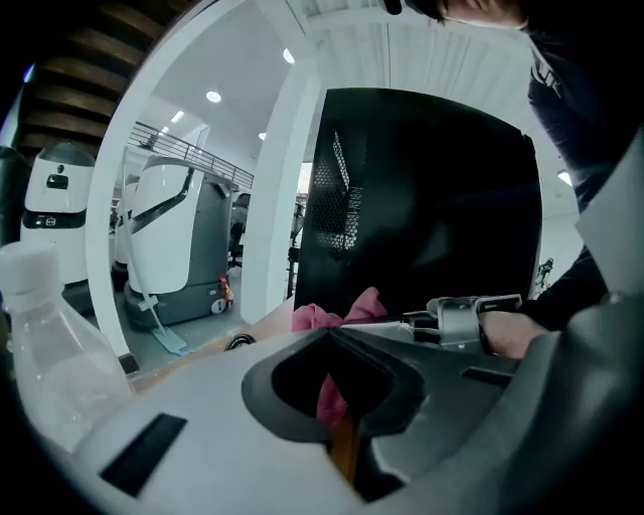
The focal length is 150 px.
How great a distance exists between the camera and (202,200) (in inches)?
32.91

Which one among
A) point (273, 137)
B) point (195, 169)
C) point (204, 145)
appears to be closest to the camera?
point (195, 169)

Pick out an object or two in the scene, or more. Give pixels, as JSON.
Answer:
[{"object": "white machine", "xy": [166, 242]}, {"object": "cloth", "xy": [364, 306]}]

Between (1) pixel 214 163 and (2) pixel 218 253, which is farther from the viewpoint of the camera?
(1) pixel 214 163

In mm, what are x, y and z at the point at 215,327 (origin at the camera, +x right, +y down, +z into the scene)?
(-783, 537, 901)

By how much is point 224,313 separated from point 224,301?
0.106m

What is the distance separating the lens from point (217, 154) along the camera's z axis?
513.6 centimetres

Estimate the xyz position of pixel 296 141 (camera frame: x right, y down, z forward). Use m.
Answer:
(-0.199, -0.800, 0.933)

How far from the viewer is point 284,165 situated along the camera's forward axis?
0.894 metres

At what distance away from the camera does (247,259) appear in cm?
101.4

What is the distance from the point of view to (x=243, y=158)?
6.147 meters

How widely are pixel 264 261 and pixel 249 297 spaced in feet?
1.055

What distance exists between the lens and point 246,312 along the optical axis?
1.058m

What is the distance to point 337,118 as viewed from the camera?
19.6 cm

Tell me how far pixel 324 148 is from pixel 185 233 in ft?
3.443

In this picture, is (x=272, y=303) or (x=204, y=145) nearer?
(x=272, y=303)

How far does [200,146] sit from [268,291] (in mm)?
7512

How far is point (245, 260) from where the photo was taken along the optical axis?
1.019m
